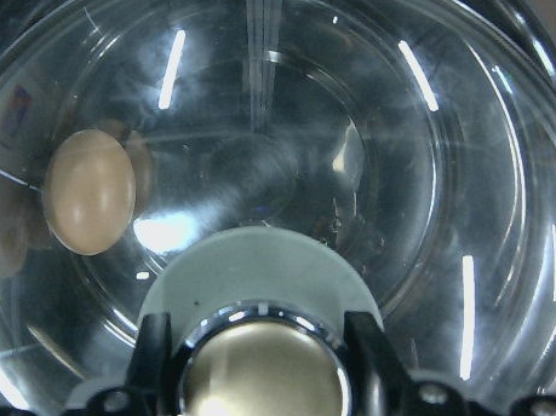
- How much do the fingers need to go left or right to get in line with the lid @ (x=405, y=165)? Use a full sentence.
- Laterally, the lid @ (x=405, y=165) lies away from the gripper tips by 8.2 cm right.
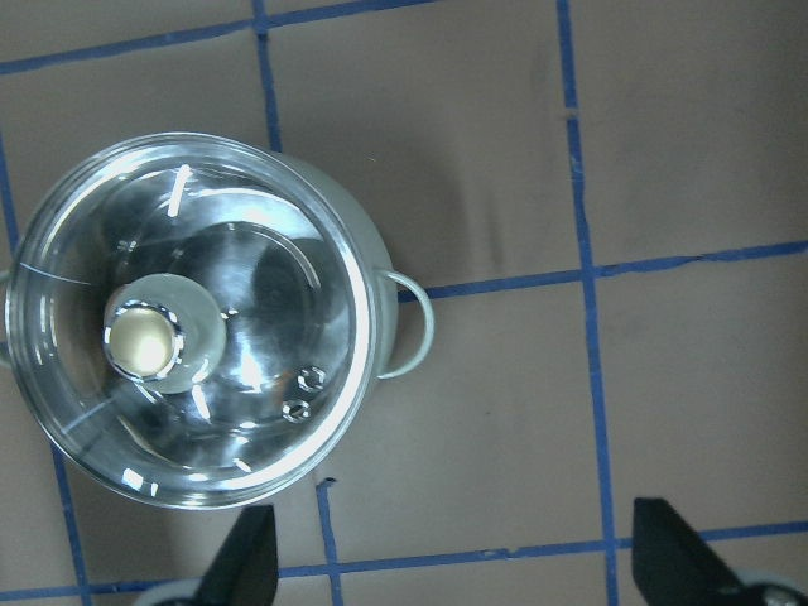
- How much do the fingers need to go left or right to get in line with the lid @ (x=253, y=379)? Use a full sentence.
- Laterally, the lid @ (x=253, y=379) lies away from the gripper tips by 13.6 cm left.
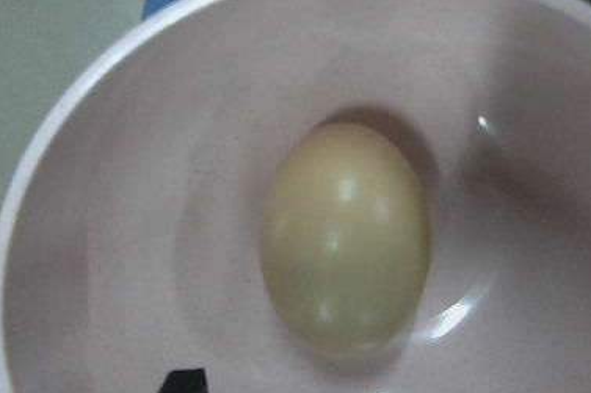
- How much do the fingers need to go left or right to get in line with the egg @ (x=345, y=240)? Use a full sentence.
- Laterally, the egg @ (x=345, y=240) lies away from the gripper tips by 1.8 cm left.
